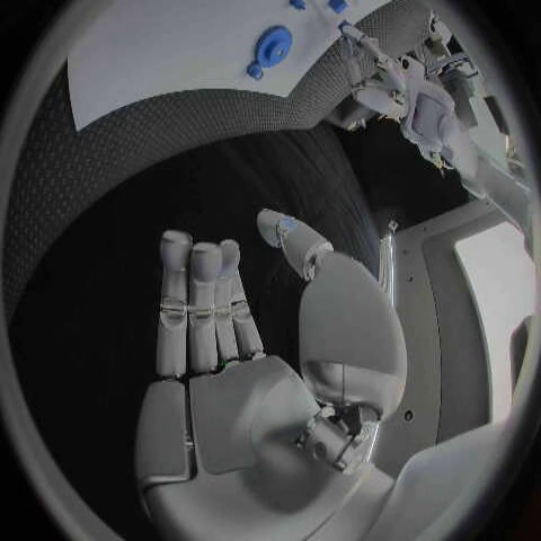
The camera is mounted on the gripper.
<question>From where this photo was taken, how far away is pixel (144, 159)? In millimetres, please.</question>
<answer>169 mm</answer>
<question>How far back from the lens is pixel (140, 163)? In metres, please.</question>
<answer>0.167 m</answer>
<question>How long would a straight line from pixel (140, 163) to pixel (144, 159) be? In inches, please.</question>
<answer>0.4 in</answer>
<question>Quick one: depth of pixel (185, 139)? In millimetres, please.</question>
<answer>205 mm</answer>
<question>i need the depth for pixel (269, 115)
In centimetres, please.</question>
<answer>32.1 cm</answer>
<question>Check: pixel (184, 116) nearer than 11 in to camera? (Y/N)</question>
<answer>Y</answer>
